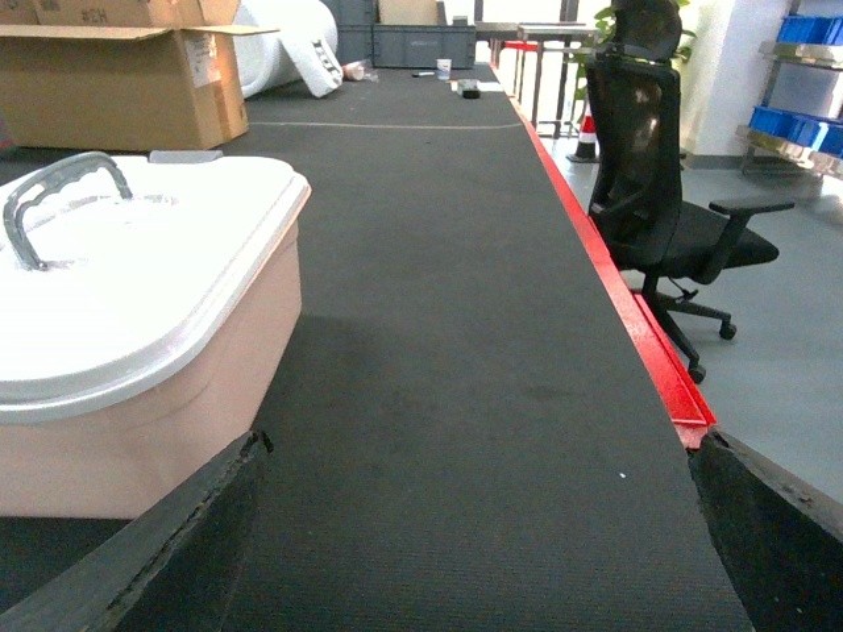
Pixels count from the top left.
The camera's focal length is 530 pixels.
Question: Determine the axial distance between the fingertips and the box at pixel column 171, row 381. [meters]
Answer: Around 0.146 meters to go.

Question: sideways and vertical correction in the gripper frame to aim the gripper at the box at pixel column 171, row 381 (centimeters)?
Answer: It's 14.5 centimeters left and 9.2 centimeters down in the gripper's frame.

